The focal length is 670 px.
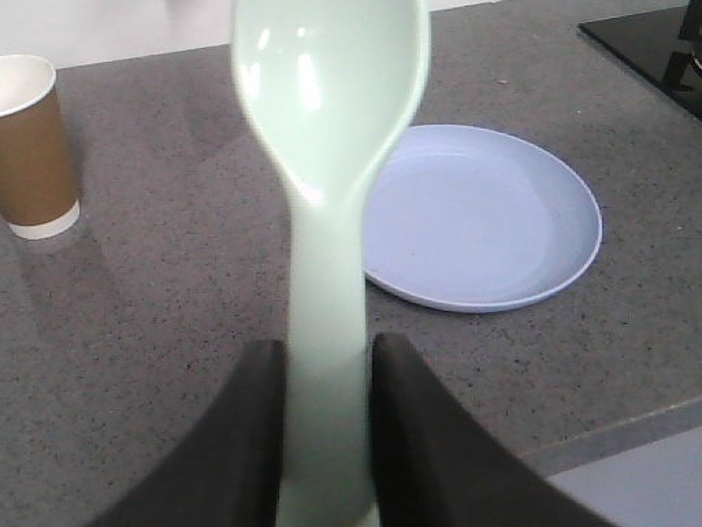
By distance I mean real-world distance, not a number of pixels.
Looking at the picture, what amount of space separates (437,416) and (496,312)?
0.423 m

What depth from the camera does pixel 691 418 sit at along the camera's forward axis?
47.4cm

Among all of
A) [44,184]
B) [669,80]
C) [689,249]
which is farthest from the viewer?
[669,80]

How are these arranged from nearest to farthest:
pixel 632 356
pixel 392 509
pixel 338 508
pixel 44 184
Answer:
pixel 392 509 → pixel 338 508 → pixel 632 356 → pixel 44 184

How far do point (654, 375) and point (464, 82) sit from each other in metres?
0.389

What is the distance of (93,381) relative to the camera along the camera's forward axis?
1.496 feet

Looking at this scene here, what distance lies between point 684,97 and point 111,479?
64.5cm

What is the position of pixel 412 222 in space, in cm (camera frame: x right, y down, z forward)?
(5.1, -3.3, 56.2)

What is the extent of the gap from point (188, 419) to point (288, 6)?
13.74 inches

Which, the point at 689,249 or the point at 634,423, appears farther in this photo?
the point at 689,249

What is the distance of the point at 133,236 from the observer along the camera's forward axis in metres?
0.555

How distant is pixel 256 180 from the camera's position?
61.3 cm

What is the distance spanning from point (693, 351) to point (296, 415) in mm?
464

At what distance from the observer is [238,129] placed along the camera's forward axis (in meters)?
0.667

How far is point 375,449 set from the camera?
0.084 meters

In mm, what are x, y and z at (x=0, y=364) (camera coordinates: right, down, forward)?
(-239, 69, 463)

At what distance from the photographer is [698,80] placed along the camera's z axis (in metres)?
0.734

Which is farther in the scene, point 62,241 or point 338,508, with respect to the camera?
point 62,241

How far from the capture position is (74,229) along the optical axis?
22.00 inches

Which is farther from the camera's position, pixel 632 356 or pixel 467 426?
pixel 632 356

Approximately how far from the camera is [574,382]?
0.464 m

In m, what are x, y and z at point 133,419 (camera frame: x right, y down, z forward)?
(-0.139, 0.099, 0.437)

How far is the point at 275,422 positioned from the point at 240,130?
1.969 ft
